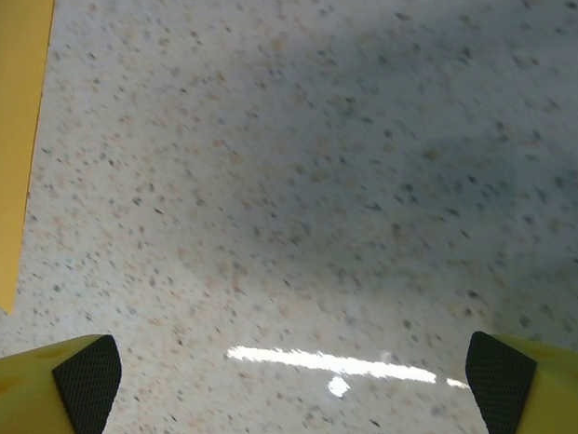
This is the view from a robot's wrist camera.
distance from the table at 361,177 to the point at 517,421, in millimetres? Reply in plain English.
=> The vector from the table at 361,177 to the point at 517,421 has a length of 72 mm.
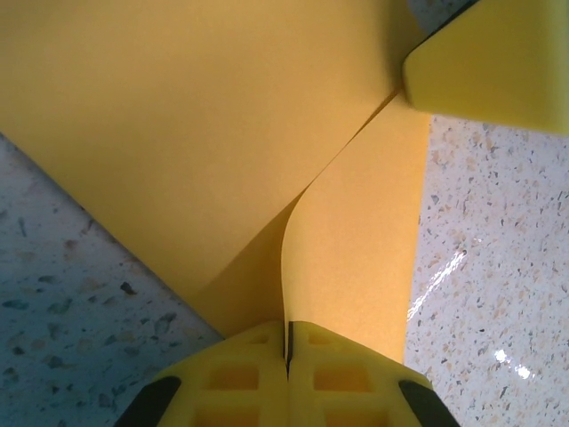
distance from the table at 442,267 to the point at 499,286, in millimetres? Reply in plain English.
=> The vector from the table at 442,267 to the point at 499,286 has a length of 35 mm.
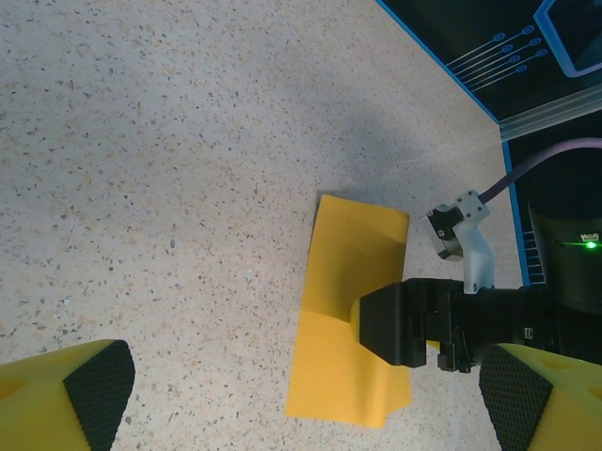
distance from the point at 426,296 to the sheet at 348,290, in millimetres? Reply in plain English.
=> The vector from the point at 426,296 to the sheet at 348,290 has a length of 95 mm.
